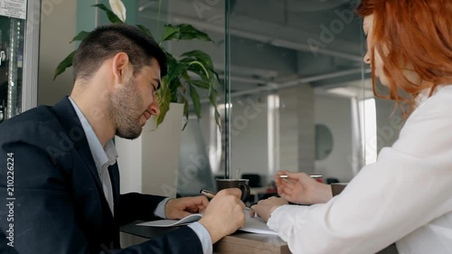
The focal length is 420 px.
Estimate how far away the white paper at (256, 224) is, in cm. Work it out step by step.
Endpoints: (245, 222), (277, 233)
Physical size ≈ 7.1 cm
Apparent size = sqrt((277 - 245)^2 + (233 - 222)^2) = 34 px
Distance = focal length * physical size / apparent size = 420 * 7.1 / 34 = 87.7 cm
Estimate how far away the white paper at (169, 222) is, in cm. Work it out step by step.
Endpoints: (137, 225), (201, 215)
Physical size ≈ 14.6 cm
Apparent size = sqrt((201 - 137)^2 + (225 - 215)^2) = 65 px
Distance = focal length * physical size / apparent size = 420 * 14.6 / 65 = 94.3 cm
